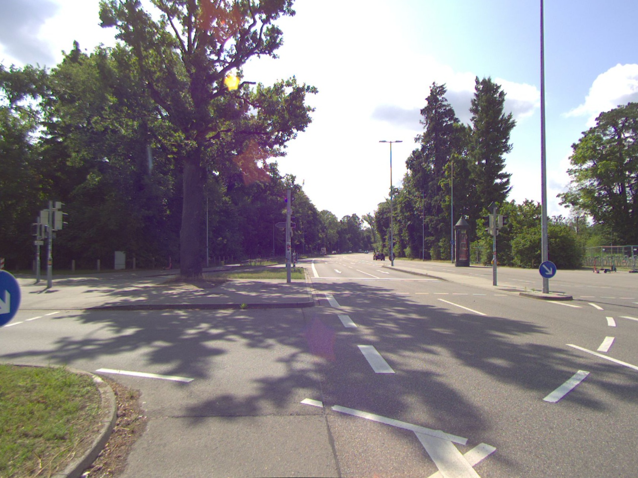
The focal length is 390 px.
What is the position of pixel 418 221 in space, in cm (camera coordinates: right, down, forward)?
(1859, -311, 7456)

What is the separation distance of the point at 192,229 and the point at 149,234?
626 inches

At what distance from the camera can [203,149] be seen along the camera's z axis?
62.5 feet

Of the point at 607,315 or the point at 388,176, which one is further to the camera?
the point at 388,176

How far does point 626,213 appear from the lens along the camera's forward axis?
184ft

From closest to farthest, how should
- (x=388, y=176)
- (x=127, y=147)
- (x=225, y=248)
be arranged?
(x=127, y=147), (x=388, y=176), (x=225, y=248)

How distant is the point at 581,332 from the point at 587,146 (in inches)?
2397

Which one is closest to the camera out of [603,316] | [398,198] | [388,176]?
[603,316]

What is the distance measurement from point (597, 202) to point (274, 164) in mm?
50409

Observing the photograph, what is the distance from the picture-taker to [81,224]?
1161 inches

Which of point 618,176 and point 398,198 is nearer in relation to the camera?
point 618,176

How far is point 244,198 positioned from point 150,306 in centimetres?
4704

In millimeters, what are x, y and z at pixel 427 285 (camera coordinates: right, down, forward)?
(4385, 1829, 16095)

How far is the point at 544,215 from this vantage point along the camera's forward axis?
4102 centimetres

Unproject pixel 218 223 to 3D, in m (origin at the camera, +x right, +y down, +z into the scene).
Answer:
(-12.57, -1.89, 48.65)

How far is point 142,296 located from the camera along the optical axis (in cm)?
1171

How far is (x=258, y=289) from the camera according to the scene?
13.7 m

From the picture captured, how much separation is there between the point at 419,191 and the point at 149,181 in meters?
54.3

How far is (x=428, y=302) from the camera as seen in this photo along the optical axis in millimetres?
11114

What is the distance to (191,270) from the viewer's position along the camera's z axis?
18.2 metres

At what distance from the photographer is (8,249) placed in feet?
98.0

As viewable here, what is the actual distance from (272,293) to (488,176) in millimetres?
49045

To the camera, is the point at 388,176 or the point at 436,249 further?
the point at 436,249
